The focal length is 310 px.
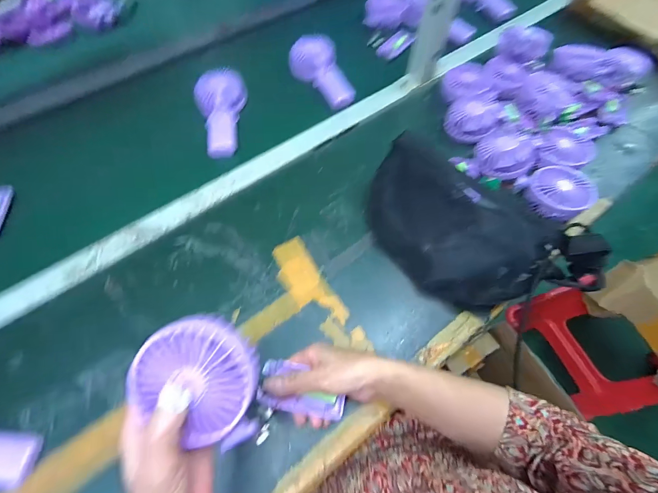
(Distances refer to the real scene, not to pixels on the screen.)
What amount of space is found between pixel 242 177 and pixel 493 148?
42.5 cm

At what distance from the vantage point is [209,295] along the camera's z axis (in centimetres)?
44.7

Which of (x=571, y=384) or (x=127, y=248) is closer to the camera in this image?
(x=127, y=248)

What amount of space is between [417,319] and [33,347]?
0.51 meters

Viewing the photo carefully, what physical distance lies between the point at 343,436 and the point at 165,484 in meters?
0.22

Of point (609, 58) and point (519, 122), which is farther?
point (609, 58)

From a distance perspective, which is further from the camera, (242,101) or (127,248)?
(242,101)

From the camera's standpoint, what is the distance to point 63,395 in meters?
0.39

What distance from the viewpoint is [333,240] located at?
48.6 cm

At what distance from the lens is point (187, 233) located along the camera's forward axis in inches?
19.48

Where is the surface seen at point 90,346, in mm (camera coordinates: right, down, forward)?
(-312, 132, 412)

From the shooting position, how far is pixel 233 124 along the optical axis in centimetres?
58.7

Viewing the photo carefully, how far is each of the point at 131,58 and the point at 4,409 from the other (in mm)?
768

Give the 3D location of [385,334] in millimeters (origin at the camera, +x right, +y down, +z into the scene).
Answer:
(76, 118, 422)

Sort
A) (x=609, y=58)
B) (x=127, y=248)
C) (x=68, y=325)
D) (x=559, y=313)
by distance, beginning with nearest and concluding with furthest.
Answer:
(x=68, y=325) → (x=127, y=248) → (x=609, y=58) → (x=559, y=313)

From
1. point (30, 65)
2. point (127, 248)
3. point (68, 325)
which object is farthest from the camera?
point (30, 65)

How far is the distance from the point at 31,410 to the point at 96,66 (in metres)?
0.75

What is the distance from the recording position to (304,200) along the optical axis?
52.1 cm

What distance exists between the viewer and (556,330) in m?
1.02

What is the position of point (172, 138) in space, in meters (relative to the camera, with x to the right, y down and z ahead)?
(-0.367, -0.253, 0.738)

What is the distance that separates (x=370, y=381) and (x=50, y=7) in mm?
1140

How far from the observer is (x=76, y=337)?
16.44 inches

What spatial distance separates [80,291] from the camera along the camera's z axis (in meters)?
0.45
